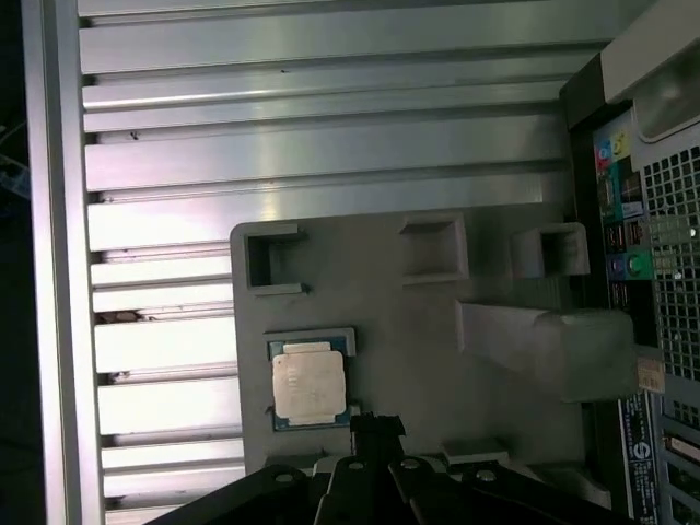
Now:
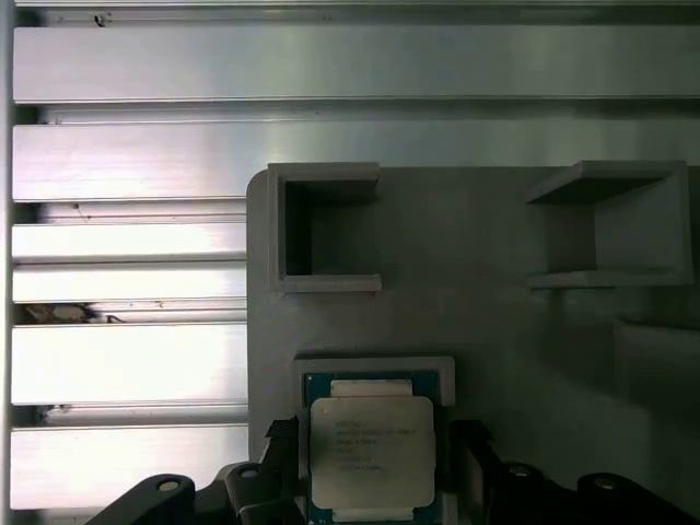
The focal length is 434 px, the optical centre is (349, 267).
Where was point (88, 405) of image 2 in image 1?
[139, 371]
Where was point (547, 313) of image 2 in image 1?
[413, 299]
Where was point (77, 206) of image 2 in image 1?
[126, 250]
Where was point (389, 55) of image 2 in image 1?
[311, 147]
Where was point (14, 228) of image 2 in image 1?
[92, 266]
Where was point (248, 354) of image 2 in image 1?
[236, 334]
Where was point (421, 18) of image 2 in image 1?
[330, 122]
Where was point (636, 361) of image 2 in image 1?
[463, 324]
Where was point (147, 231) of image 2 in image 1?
[170, 264]
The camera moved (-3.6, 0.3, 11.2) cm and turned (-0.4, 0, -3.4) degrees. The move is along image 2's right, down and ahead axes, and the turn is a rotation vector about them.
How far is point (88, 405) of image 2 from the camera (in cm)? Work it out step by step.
In image 1: (139, 371)
Lens distortion: small
Corrected for the turn = (139, 371) rotated by (0.4, 0, 3.4) degrees = (134, 355)
Parallax in y = 355 - 405 = -50 px
Pixels from centre = 355 - 267 = 88 px
Depth = (focal length * move down - pixels from centre * move ahead) / parallax = (434 * 0.3 - 88 * 11.2) / (-50) = (130.2 - 985.6) / (-50) = -855.4 / (-50) = 17.1 cm
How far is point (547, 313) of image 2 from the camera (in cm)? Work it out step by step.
In image 1: (413, 299)
Lens distortion: small
Corrected for the turn = (413, 299) rotated by (0.4, 0, 3.4) degrees = (411, 300)
Parallax in x = 411 - 547 = -136 px
Pixels from centre = 411 - 349 = 62 px
Depth = (focal length * move right - pixels from centre * move ahead) / parallax = (434 * (-3.6) - 62 * 11.2) / (-136) = (-1562.4 - 694.4) / (-136) = -2256.8 / (-136) = 16.6 cm
